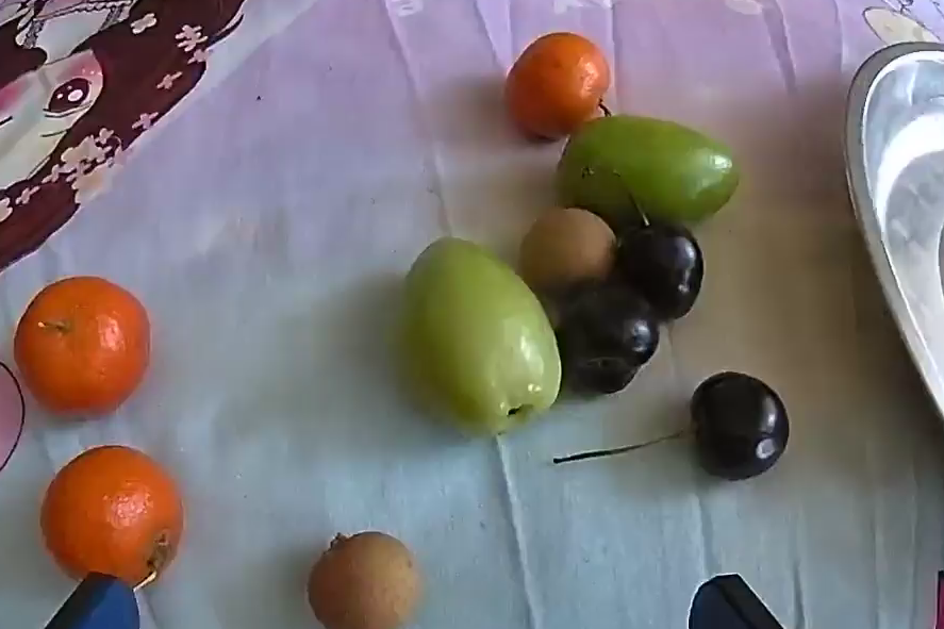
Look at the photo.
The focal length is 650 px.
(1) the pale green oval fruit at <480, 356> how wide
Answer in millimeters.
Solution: approx. 35 mm
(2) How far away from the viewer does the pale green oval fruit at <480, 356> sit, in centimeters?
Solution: approx. 14 cm
